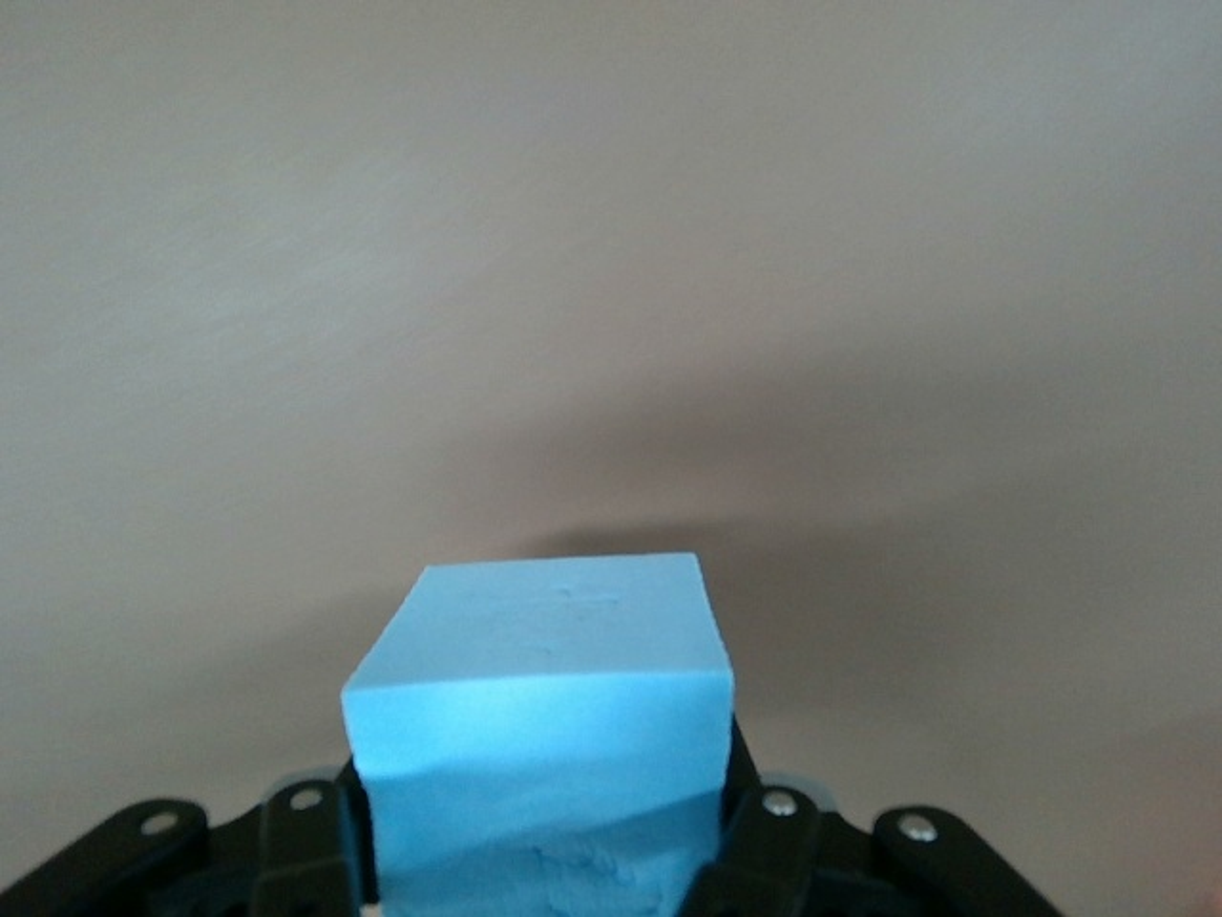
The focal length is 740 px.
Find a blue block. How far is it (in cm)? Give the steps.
Location: (541, 705)
Edge pixels: (348, 735), (728, 735)
Apparent size = 728 - 348 = 380 px
Actual size ≈ 5.9 cm
Distance = focal length · actual size / apparent size = 740 · 5.9 / 380 = 11.5 cm
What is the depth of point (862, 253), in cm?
21.9
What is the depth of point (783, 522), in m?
0.23
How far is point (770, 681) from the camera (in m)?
0.24
